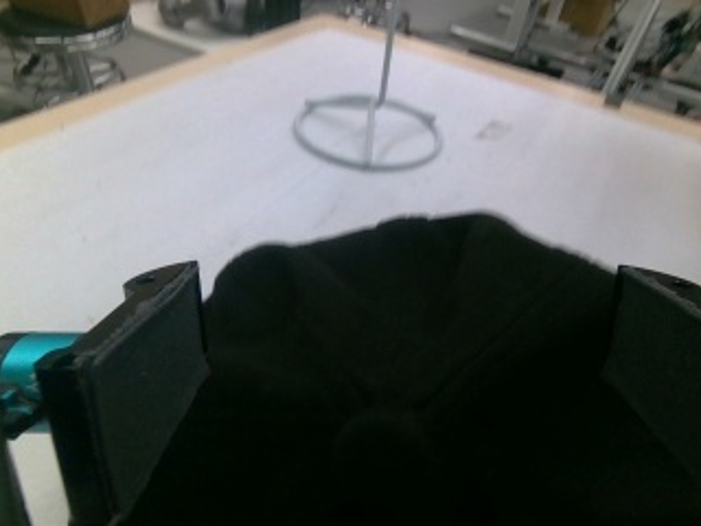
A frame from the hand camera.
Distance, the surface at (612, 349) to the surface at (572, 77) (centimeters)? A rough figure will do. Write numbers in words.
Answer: two hundred fifty-two centimetres
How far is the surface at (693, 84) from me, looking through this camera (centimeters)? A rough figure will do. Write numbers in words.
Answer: two hundred twenty-nine centimetres
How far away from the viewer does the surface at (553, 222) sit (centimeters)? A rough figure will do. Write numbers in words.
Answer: thirty-six centimetres
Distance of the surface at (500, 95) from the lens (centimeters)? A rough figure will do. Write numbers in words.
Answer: fifty-five centimetres
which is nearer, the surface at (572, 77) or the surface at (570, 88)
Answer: the surface at (570, 88)
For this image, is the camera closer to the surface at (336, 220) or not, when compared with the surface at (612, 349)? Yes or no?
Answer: no
